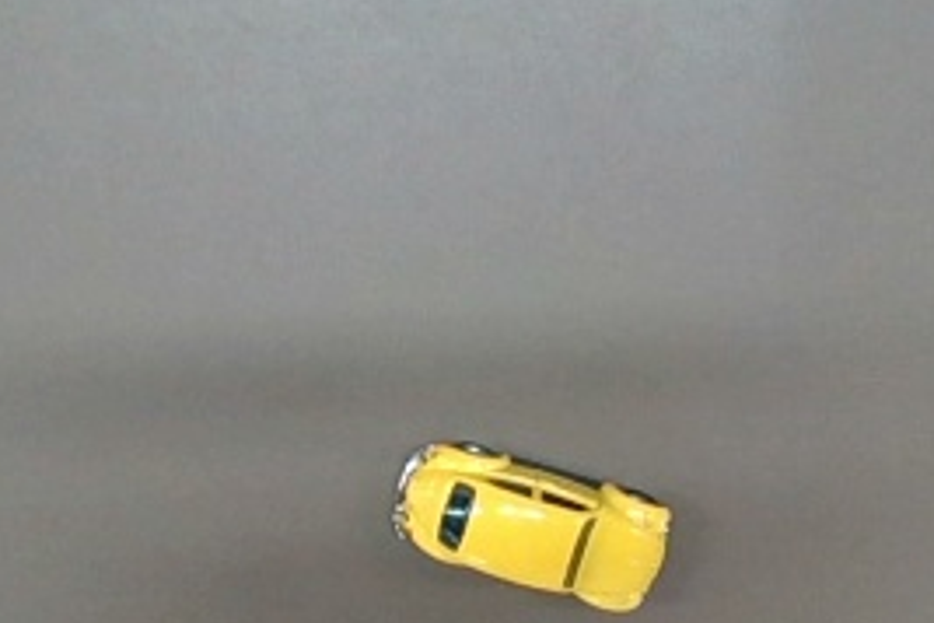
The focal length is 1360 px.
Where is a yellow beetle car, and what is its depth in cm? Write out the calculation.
Position in the image: (512, 519)
Edges: (400, 485), (662, 562)
Apparent size = sqrt((662 - 400)**2 + (562 - 485)**2) = 273 px
Real size ~ 10.7 cm
Depth = focal length * real size / apparent size = 1360 * 10.7 / 273 = 53.3 cm
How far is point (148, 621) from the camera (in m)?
0.558
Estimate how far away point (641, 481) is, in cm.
55.4
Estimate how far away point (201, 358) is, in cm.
53.8
